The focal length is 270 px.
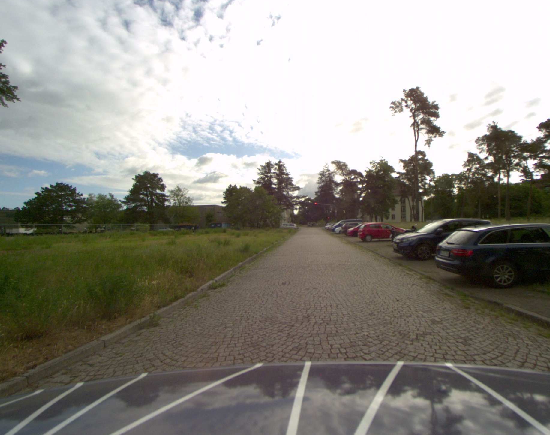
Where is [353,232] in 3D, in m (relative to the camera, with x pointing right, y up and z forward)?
(8.41, -1.55, 27.80)

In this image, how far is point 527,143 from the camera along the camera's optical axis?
4838cm

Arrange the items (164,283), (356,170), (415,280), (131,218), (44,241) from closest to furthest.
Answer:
(164,283), (415,280), (44,241), (356,170), (131,218)

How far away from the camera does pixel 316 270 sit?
948 centimetres

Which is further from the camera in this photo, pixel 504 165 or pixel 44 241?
pixel 504 165

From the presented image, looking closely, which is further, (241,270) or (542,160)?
(542,160)

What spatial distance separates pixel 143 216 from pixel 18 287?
8498 cm

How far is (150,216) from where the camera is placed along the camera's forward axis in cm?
8475

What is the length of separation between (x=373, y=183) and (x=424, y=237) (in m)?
57.0

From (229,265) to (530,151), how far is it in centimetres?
6323

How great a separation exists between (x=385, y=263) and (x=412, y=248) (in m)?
1.37

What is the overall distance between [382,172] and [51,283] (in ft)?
244

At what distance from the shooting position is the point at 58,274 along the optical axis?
866 cm

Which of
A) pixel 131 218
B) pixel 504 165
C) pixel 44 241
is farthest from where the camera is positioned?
pixel 131 218

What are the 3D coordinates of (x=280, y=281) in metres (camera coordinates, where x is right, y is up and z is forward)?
(0.21, -1.92, 8.19)

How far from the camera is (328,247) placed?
17690 millimetres

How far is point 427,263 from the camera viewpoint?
1000 cm

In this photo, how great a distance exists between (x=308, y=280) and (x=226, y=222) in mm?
55062

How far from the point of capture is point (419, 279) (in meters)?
7.80

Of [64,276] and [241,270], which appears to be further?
[241,270]

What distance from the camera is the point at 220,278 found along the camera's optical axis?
8.86 m

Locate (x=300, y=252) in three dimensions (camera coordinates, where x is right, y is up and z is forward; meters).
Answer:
(1.54, -1.99, 15.55)

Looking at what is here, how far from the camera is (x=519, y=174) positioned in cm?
5088
